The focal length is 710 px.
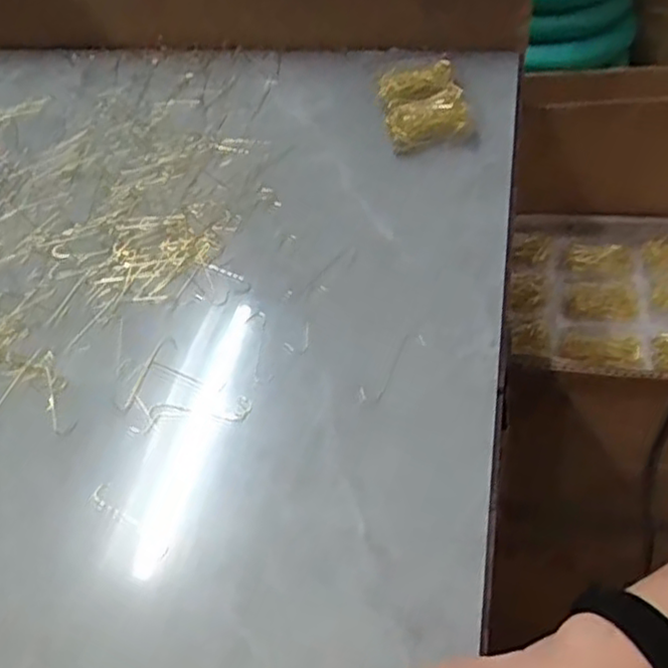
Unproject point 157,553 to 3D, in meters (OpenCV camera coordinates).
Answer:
(-0.098, 0.122, 0.395)

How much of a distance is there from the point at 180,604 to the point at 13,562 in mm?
106

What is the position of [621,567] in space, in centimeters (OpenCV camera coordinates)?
(32.1, 26.2, 79.8)

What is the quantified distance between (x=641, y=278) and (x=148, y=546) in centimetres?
62.0

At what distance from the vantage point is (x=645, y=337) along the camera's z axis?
0.720 m

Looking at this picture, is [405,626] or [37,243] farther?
[37,243]

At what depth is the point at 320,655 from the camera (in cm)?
35.4

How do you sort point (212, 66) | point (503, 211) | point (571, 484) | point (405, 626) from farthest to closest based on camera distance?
point (212, 66) → point (571, 484) → point (503, 211) → point (405, 626)

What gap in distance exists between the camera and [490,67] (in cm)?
71.0

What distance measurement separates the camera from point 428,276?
1.721 ft

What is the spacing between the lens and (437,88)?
68.4 centimetres

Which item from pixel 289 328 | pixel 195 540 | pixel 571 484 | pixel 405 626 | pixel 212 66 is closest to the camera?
pixel 405 626

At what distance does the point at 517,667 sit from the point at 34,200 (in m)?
0.559

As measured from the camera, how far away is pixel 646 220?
33.01 inches

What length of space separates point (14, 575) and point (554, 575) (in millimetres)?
675

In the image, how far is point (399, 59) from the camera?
2.365 ft

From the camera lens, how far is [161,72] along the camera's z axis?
79.0 centimetres

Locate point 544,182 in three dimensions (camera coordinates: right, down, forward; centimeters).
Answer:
(25.8, -18.5, 87.3)

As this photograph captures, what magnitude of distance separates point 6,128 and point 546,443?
0.626 metres

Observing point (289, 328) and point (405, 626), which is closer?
point (405, 626)

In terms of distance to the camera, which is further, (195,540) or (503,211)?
(503,211)

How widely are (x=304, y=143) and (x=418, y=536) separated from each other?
0.400 m

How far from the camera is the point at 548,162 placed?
0.833m
